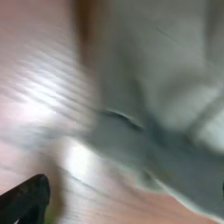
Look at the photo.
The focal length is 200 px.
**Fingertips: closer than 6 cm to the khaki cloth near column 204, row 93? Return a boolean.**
False

